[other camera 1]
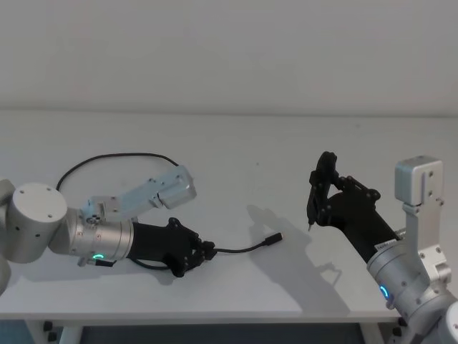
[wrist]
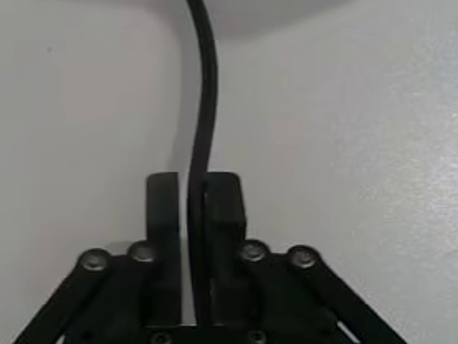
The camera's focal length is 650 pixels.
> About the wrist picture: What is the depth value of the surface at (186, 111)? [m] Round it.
Approx. 0.20 m.
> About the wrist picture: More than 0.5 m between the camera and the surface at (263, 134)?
No.
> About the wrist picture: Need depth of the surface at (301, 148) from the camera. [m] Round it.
Approx. 0.20 m.
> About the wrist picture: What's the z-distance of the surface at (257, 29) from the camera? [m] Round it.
Approx. 0.21 m.
